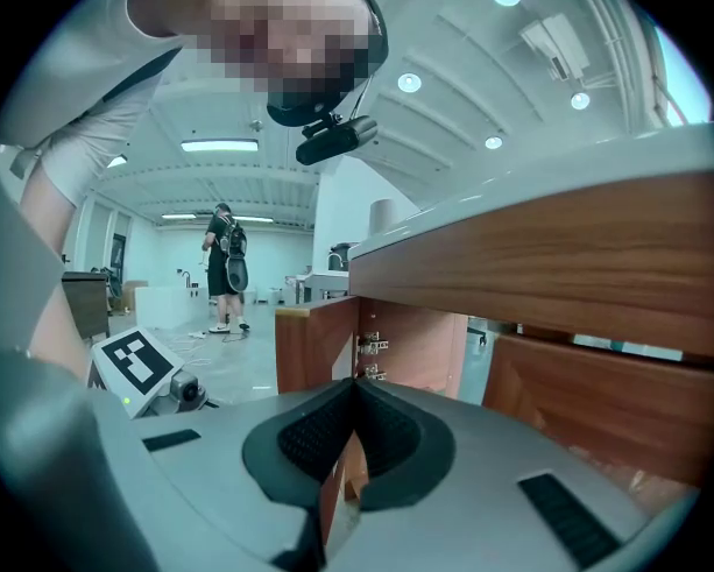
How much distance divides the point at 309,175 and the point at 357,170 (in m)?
1.332

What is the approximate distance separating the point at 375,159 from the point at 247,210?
5.525 meters

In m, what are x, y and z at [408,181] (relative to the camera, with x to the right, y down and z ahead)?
(2.519, -5.163, 7.793)

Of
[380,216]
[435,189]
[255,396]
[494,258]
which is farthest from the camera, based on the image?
[435,189]

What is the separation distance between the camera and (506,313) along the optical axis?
0.324 feet

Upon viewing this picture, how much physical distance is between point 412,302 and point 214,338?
104.14 inches

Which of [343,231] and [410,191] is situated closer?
[343,231]

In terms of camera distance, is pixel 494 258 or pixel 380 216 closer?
pixel 494 258

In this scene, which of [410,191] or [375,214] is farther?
[410,191]

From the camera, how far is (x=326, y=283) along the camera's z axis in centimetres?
105.8

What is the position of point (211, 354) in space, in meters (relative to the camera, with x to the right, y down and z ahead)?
(-1.510, 0.707, 1.442)

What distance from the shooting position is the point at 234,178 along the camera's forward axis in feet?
10.161

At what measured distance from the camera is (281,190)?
3842 mm

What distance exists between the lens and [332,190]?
9.622ft

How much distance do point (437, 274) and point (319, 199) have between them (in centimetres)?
324.6

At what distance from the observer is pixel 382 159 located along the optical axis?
6567 mm

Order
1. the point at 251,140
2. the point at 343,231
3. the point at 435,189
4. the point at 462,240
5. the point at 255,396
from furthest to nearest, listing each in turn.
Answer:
the point at 435,189
the point at 343,231
the point at 251,140
the point at 255,396
the point at 462,240

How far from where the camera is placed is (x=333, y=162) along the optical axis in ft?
8.306

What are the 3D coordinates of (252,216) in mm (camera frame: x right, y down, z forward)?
(-3090, -2085, 4573)

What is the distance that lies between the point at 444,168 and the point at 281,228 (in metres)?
7.515

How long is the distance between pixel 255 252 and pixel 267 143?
12.084 ft

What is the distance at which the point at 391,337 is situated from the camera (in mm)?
386

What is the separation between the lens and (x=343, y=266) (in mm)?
2504
